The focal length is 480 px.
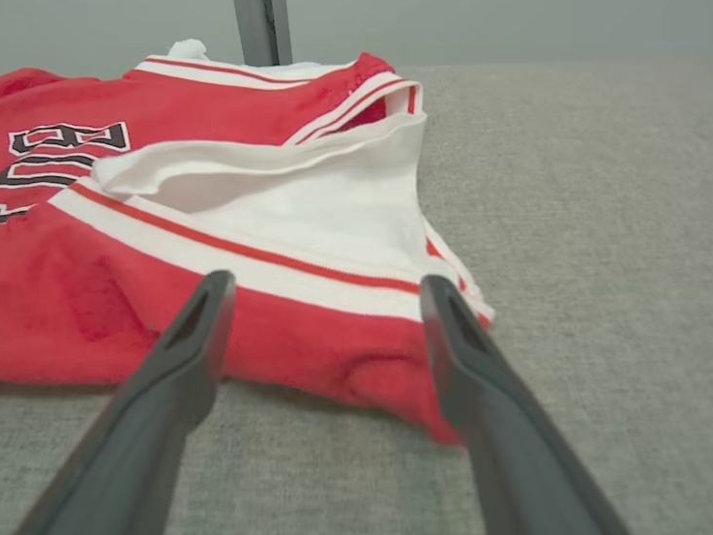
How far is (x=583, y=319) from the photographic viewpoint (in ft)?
0.512

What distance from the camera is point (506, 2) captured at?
551 mm

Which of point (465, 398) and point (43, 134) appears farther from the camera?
point (43, 134)

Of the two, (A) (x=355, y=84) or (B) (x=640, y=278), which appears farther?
(A) (x=355, y=84)

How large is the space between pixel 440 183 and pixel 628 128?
0.377ft

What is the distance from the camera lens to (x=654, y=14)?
546mm

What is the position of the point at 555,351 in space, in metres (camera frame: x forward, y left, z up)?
(0.148, -0.061, -0.026)

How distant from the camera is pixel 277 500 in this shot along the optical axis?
0.386ft

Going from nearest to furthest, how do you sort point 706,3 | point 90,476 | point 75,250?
point 90,476, point 75,250, point 706,3

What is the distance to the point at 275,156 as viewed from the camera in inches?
7.11

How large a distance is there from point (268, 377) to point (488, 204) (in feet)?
0.388

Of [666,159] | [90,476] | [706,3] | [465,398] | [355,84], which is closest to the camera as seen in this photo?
[90,476]

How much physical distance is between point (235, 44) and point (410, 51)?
22.2cm

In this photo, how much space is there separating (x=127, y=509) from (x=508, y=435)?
5.4 cm

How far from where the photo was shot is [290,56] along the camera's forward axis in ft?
1.989

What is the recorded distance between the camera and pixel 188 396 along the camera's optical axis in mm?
79

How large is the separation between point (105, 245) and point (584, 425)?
5.94 inches

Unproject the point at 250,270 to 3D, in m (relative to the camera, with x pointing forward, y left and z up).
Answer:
(0.141, 0.032, -0.001)

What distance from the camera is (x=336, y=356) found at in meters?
0.127

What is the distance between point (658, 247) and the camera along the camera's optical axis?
0.594ft

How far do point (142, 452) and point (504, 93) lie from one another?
281mm

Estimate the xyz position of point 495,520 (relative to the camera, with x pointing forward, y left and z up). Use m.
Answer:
(0.069, -0.020, -0.037)
